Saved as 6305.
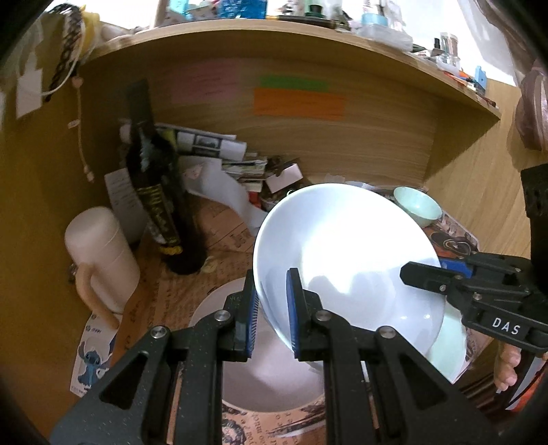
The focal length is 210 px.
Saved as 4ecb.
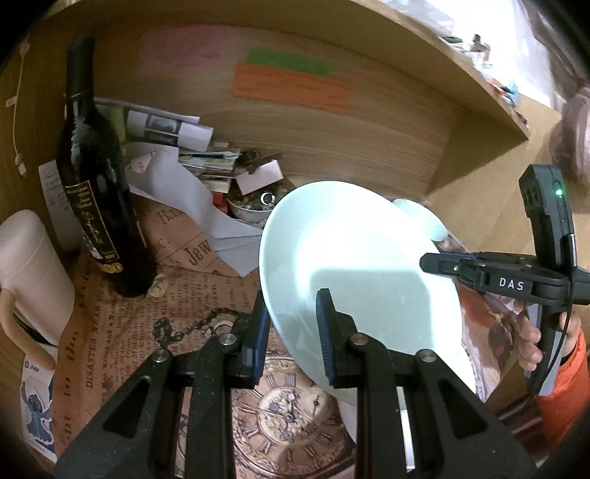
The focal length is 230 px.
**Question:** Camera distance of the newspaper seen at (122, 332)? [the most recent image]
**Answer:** Roughly 0.184m from the viewpoint.

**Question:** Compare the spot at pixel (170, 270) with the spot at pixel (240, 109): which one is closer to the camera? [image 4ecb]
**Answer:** The spot at pixel (170, 270) is nearer.

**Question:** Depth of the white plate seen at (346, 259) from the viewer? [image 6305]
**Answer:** Depth: 0.161m.

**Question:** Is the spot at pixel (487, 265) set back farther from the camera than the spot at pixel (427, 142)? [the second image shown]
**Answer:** Nope.

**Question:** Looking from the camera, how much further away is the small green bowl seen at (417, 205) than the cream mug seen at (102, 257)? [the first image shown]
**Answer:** 0.303m.

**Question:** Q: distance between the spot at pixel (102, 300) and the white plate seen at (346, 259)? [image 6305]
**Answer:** My estimate is 0.300m.

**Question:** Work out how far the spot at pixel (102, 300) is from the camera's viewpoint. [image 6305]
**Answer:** Roughly 0.197m.

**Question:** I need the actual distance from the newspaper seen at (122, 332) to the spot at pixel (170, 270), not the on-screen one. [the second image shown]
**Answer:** Just about 0.106m.

